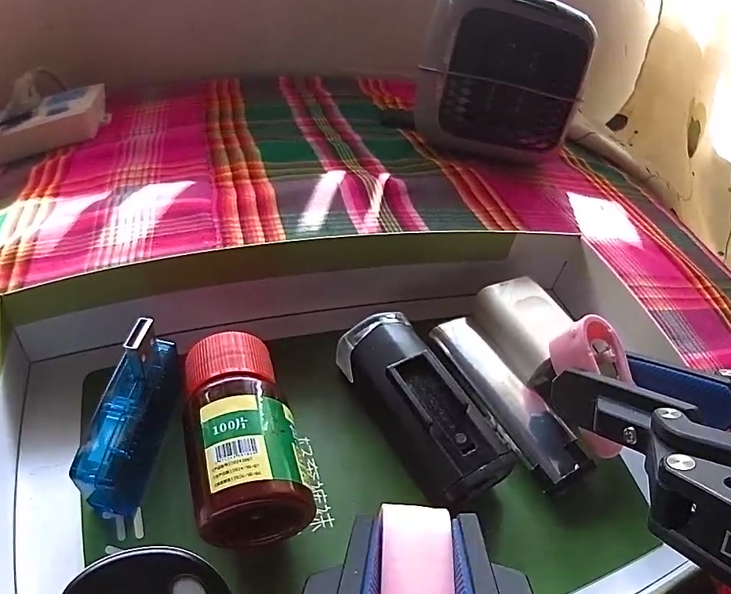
Estimate depth: the red-capped brown bottle. Report lengths in inches. Answer in JSON.
Answer: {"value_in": 4.4}
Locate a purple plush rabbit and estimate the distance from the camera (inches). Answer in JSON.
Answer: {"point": null, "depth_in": null}
